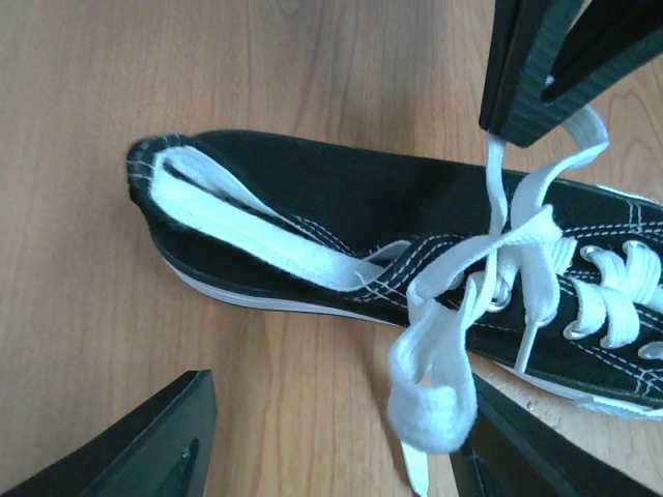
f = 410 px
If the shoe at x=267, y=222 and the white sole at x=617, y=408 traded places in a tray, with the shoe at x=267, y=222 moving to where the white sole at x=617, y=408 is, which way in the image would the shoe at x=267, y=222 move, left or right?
right
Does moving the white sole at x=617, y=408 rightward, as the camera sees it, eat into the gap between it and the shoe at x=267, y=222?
no
